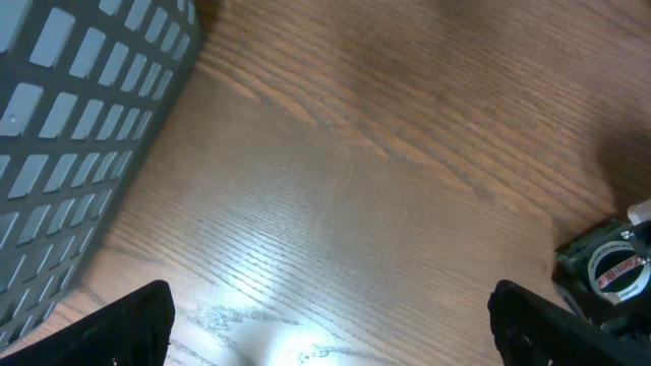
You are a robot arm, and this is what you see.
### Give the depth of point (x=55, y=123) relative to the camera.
Close to 17 cm.

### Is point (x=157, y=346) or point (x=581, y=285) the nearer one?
Looks like point (x=157, y=346).

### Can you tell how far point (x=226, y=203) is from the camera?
It's roughly 32 cm from the lens.

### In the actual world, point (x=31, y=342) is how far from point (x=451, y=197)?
Roughly 44 cm in a straight line.

